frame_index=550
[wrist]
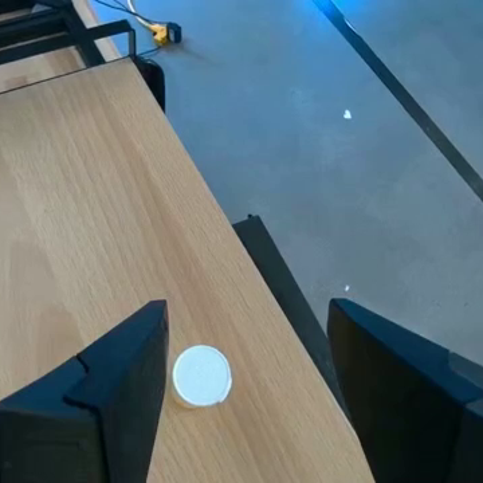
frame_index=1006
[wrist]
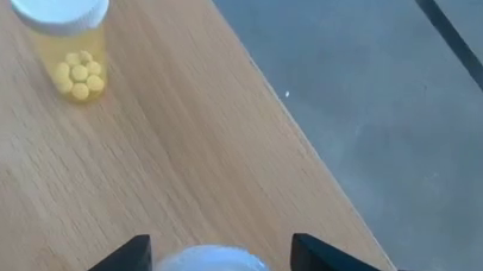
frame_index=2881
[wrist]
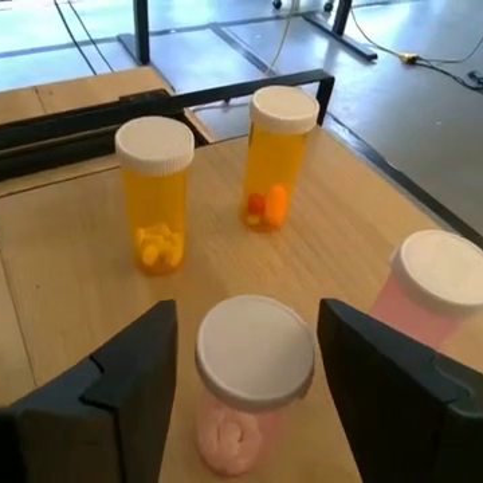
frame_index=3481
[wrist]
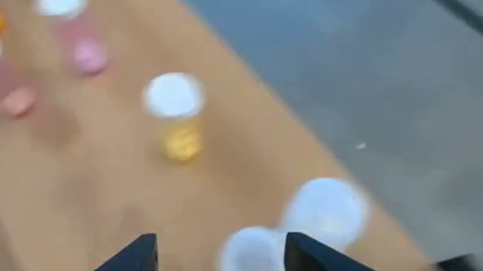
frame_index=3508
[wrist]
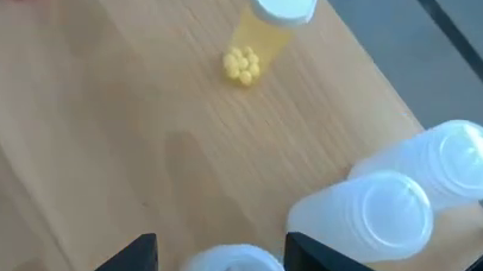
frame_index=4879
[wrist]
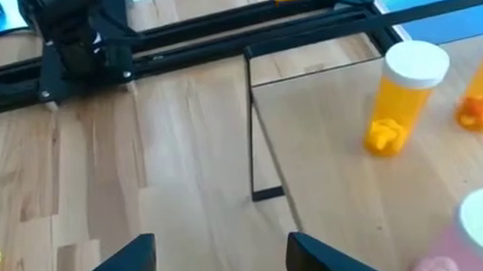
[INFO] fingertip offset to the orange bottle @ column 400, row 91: Right by 0.090 m; up by 0.031 m; forward by 0.092 m
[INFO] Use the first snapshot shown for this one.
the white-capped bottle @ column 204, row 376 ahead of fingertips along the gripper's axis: 0.064 m
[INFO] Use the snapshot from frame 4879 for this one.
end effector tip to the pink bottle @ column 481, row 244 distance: 0.088 m
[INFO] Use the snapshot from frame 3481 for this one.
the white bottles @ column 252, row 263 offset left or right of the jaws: Right by 0.016 m
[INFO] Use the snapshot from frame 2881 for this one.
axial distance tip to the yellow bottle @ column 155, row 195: 0.056 m
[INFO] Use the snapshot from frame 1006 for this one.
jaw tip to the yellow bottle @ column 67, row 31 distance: 0.076 m
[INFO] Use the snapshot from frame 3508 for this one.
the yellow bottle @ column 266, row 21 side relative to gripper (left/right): Right
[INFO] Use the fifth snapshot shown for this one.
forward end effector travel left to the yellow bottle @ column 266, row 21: 0.065 m
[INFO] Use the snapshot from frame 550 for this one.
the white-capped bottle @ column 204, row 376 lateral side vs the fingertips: Left
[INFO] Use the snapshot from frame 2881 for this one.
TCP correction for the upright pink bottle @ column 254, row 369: Left by 0.002 m; down by 0.002 m
